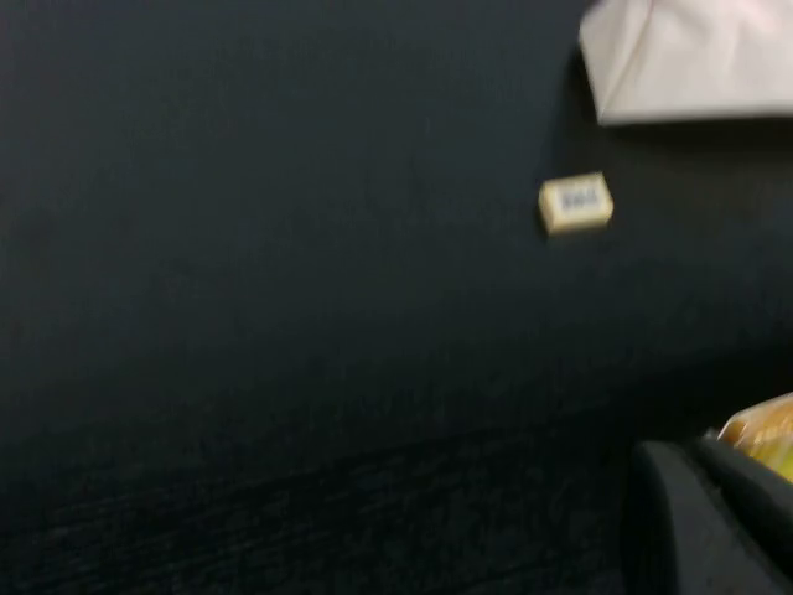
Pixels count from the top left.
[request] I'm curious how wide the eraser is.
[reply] 39 mm.
